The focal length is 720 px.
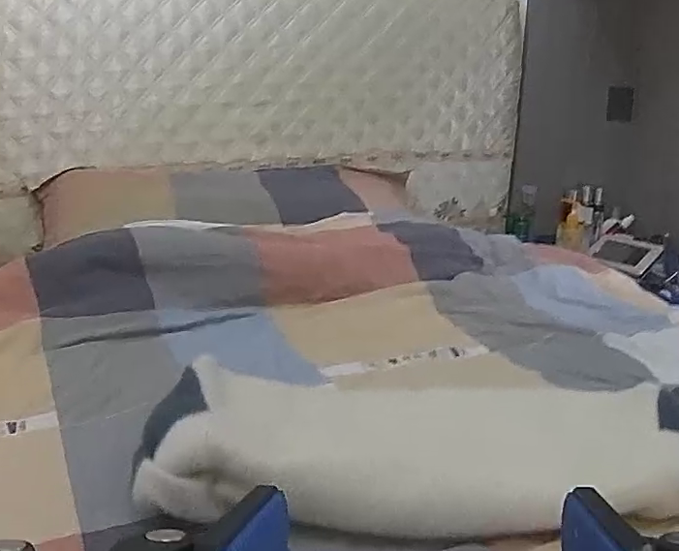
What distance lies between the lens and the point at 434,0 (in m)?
1.45

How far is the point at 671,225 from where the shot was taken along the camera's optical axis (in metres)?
1.69

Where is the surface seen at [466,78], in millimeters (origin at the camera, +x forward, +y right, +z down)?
(1515, 264, -426)

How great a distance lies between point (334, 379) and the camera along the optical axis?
0.89 m

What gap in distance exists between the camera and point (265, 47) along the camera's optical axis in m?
1.33

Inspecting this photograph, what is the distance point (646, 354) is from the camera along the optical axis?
3.057ft

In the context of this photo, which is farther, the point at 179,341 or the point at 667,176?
the point at 667,176

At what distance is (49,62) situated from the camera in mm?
1194

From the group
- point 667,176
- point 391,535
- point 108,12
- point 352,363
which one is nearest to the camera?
point 391,535

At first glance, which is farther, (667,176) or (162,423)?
(667,176)

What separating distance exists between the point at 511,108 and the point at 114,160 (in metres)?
0.87

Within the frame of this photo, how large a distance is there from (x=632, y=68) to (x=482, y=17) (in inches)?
19.46

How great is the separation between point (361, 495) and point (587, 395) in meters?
0.28

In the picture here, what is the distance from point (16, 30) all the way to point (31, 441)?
0.80m

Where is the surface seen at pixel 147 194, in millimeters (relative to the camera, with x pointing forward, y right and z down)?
(1207, -326, -140)

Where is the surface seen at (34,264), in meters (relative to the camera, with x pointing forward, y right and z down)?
(0.997, -0.445, -0.022)

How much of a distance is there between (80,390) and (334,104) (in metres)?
0.82

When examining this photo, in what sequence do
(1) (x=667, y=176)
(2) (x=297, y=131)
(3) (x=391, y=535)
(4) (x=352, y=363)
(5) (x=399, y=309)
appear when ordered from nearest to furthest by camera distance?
1. (3) (x=391, y=535)
2. (4) (x=352, y=363)
3. (5) (x=399, y=309)
4. (2) (x=297, y=131)
5. (1) (x=667, y=176)

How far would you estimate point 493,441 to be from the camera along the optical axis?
630 millimetres

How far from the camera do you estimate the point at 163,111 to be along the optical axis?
1292 mm

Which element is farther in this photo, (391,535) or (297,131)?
(297,131)

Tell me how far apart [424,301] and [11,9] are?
0.89 m

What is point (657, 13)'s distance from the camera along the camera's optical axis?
1633mm
